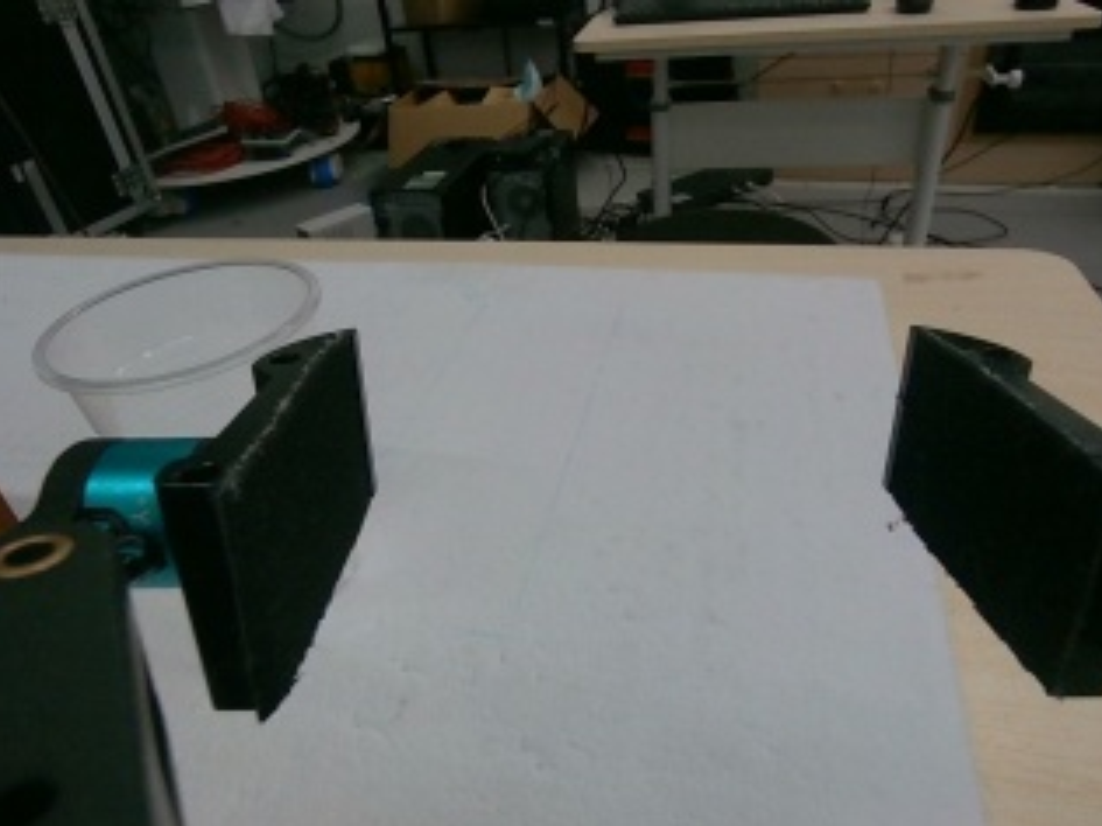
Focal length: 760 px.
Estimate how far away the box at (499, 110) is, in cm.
268.4
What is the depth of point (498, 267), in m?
0.436
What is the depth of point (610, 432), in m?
0.299
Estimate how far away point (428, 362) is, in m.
0.355
